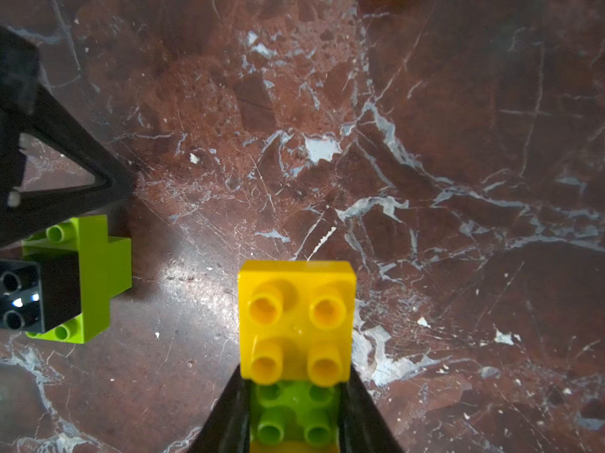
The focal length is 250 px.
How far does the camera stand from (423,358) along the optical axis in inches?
6.56

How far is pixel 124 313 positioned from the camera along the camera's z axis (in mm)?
170

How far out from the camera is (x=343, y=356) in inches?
2.97

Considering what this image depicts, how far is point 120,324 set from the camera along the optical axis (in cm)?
17.1

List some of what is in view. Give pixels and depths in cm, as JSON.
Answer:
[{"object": "black brick", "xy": [9, 293], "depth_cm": 11.3}, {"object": "lime-green brick", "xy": [293, 415], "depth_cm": 8.1}, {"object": "green lego block", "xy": [95, 275], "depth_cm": 13.8}, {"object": "yellow-orange brick", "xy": [295, 282], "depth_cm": 7.2}, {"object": "closed point", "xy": [122, 184], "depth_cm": 14.6}]

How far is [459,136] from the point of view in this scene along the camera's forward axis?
149 mm

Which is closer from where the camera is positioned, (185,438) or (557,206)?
(557,206)

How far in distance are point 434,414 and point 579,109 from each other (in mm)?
189

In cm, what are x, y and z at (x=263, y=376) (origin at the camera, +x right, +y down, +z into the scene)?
(-1.1, 4.0, 7.2)

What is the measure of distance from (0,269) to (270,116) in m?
0.152

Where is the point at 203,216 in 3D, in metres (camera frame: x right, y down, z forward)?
(-0.063, -0.006, 0.160)

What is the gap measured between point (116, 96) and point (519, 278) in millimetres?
266

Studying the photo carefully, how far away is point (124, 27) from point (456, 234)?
229mm

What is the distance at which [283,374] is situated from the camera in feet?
0.248

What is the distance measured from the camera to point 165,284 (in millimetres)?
166

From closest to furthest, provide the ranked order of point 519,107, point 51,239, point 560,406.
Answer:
point 51,239
point 519,107
point 560,406

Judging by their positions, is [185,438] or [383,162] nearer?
[383,162]

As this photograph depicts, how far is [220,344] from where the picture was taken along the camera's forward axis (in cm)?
17.0
